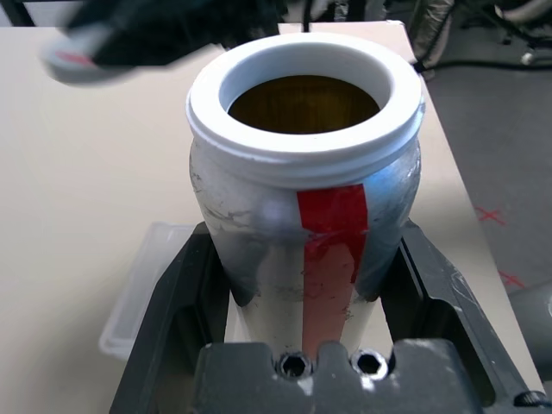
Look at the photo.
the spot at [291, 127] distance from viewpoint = 4.2 inches
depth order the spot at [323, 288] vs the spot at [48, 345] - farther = the spot at [48, 345]
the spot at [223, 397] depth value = 2.4 inches
